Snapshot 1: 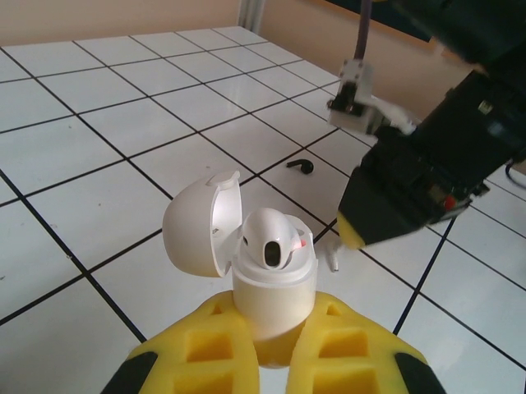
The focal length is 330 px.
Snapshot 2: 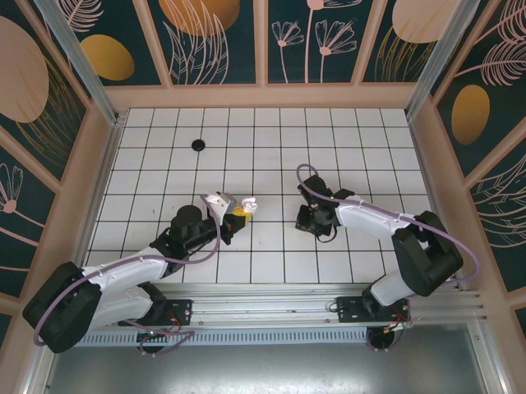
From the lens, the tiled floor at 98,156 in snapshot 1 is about 33.3 cm away.
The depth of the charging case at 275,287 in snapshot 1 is 7.0 cm.
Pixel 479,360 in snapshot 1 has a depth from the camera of 26.2 cm.
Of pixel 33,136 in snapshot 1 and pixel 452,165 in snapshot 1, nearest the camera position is pixel 452,165 in snapshot 1.
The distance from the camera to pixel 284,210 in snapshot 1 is 33.8 cm.
